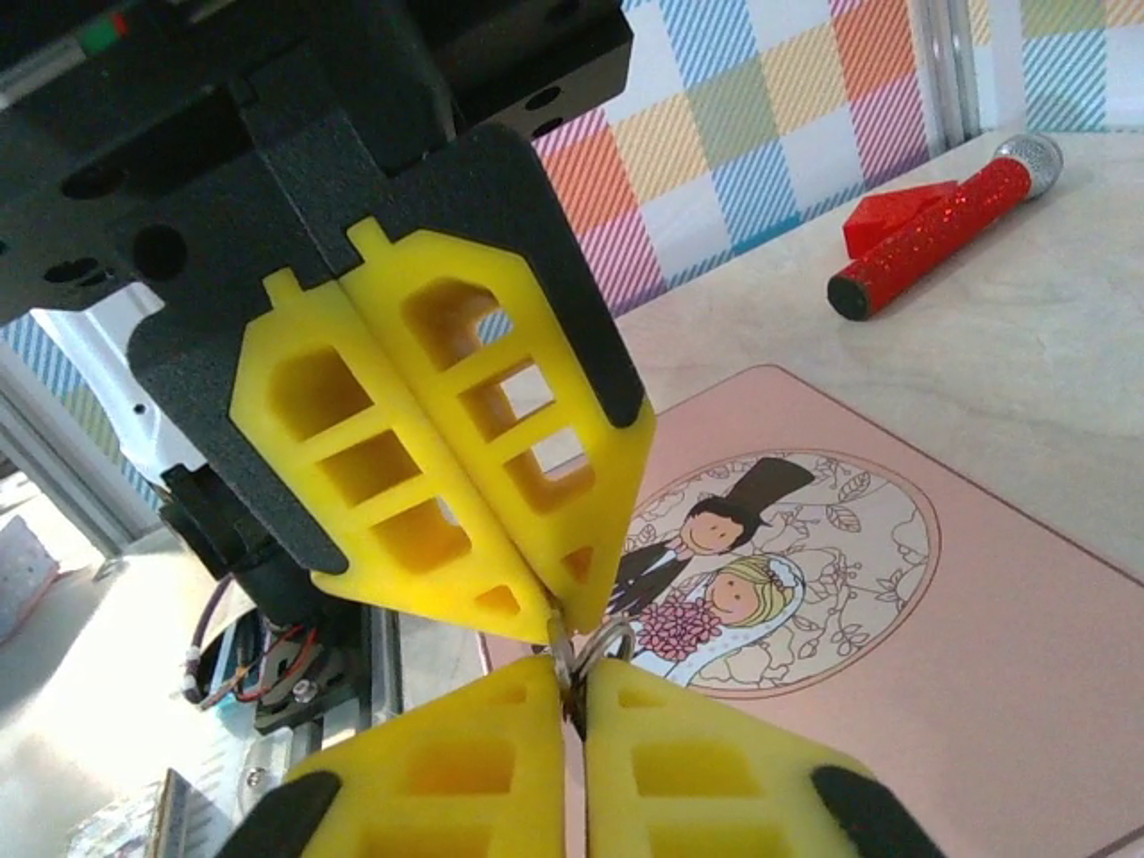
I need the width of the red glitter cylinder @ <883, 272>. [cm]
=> 3.7
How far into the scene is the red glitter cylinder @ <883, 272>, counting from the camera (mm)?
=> 501
